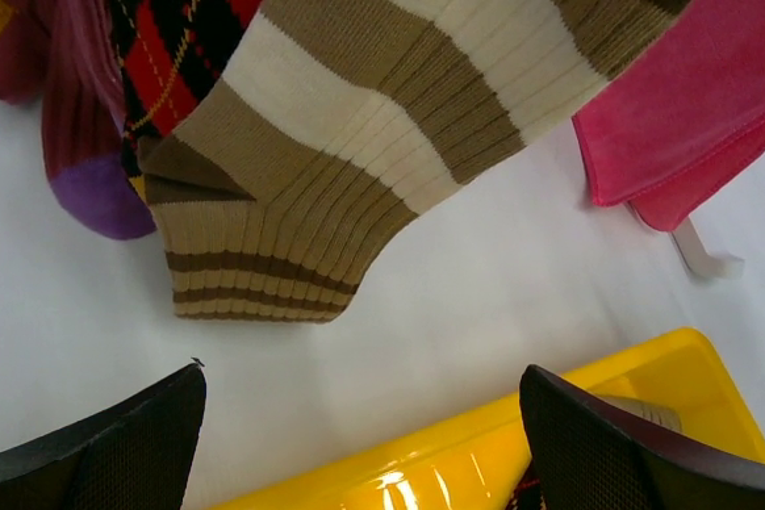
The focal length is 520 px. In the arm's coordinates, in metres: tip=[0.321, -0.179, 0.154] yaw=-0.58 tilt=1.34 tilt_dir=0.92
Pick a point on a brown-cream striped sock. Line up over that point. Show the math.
Brown-cream striped sock: pixel (302, 170)
Where the gripper would land: (281, 462)
Offset right in the image ≈ -0.025 m (as if seen from straight overhead; perspective puts the point's pixel right of the landing spot)
Offset up in the image ≈ 0.056 m
Image right, in the arm's axes = (cos(yaw), sin(yaw)) = (cos(-0.58), sin(-0.58)) = (0.836, -0.548)
Image up, in the arm's axes = (-sin(yaw), cos(yaw)) = (0.548, 0.836)
Move = offset right × image right + offset up × image up = -0.025 × (0.836, -0.548) + 0.056 × (0.548, 0.836) = (0.010, 0.061) m
Target = tip + move = (0.321, -0.179) + (0.010, 0.061) = (0.331, -0.118) m
Length of the move = √(0.010² + 0.061²) = 0.062 m
Lined up already (within 0.02 m)? 0.062 ≥ 0.02, so no
